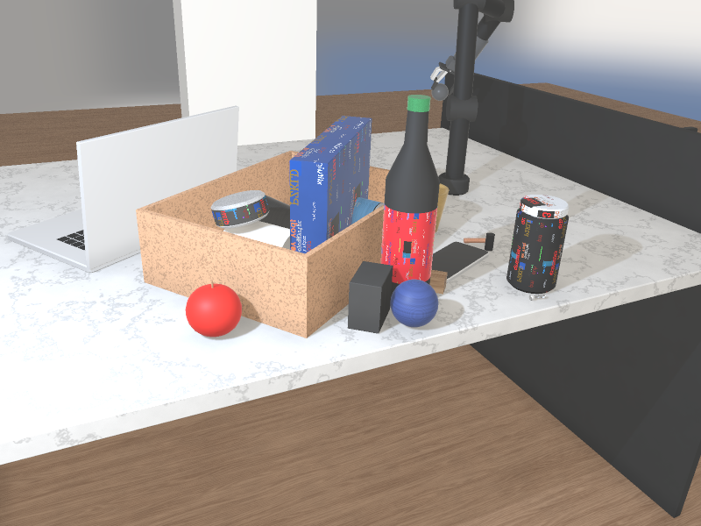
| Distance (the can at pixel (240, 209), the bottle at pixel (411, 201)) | 255 millimeters. |
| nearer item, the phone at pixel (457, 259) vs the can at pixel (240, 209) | The can. |
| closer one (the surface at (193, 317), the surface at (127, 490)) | The surface at (193, 317). |
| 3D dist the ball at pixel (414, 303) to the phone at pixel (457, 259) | 259 millimeters. |
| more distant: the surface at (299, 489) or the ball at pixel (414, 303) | The surface at (299, 489). |
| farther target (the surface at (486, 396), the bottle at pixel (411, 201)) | The surface at (486, 396). |
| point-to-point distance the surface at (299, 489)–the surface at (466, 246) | 716 millimeters. |
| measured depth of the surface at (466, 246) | 1139 millimeters. |
